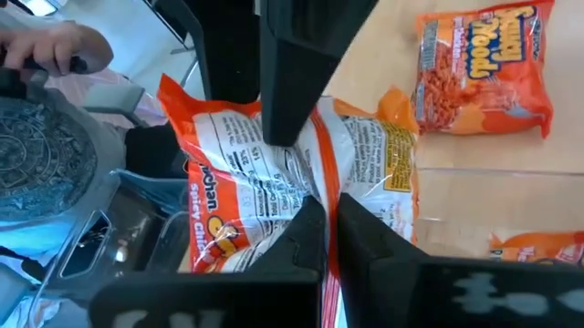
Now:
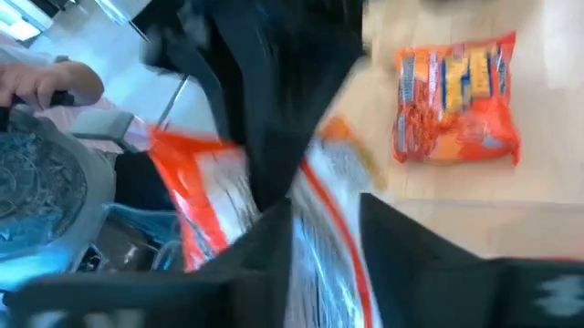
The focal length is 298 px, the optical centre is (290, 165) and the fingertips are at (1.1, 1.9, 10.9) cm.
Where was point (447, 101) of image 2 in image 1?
[472, 67]
